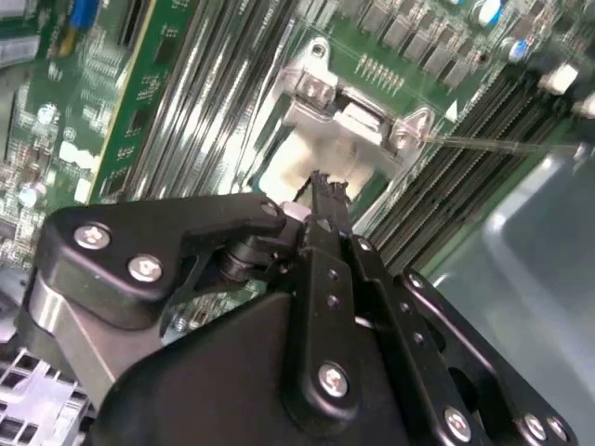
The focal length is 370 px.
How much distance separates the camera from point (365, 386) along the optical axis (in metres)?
0.073

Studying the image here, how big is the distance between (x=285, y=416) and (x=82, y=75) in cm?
16.3

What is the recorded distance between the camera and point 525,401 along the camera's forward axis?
0.281ft

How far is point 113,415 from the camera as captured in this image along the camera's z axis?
0.049 meters

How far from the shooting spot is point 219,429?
0.172 ft

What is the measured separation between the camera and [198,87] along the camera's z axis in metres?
0.157

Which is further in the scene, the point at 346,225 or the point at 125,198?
the point at 125,198

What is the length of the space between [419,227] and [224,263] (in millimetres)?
124

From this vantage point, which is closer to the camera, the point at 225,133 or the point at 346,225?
the point at 346,225

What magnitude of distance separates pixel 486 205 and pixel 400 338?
0.135 metres

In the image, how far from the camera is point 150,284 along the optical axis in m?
0.066

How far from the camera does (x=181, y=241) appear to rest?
3.20 inches

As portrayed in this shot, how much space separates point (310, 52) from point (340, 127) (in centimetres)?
3.3

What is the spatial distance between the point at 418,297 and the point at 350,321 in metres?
0.041

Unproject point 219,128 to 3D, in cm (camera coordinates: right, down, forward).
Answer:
(-3.4, -4.2, 16.8)

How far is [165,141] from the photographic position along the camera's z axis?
0.170 m

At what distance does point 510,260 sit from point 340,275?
11.9 centimetres

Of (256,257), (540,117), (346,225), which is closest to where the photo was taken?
(256,257)

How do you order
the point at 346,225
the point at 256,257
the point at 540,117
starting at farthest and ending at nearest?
1. the point at 540,117
2. the point at 346,225
3. the point at 256,257

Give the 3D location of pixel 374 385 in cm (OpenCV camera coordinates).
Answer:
(1.6, 3.3, 7.5)

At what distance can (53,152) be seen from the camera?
176 millimetres

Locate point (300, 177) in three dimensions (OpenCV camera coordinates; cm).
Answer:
(0.2, -2.0, 17.3)

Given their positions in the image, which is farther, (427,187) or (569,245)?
(427,187)
